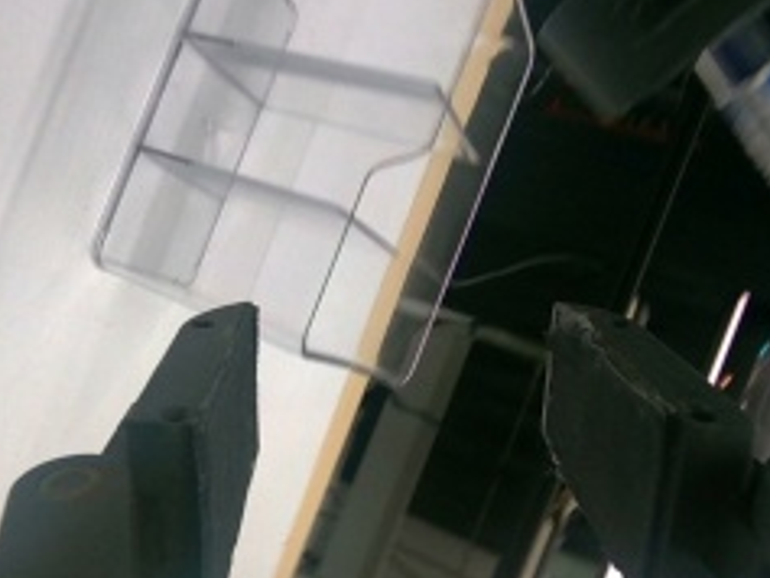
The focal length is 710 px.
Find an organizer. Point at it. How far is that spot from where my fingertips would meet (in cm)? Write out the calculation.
Where the fingertips would meet: pixel (395, 371), depth ≈ 11.2 cm
Organizer: pixel (342, 79), depth ≈ 20.7 cm
Forward = object depth - fingertip depth = 20.7 - 11.2 = 9.5 cm
Right of the fingertips ≈ -0.8 cm
Down from the fingertips ≈ -7.9 cm
Total distance = sqrt(forward^2 + right^2 + down^2) = sqrt(9.5^2 + (-0.8)^2 + (-7.9)^2) = 12.4 cm
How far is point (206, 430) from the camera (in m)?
0.074
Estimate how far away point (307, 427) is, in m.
0.432
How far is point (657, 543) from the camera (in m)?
0.075
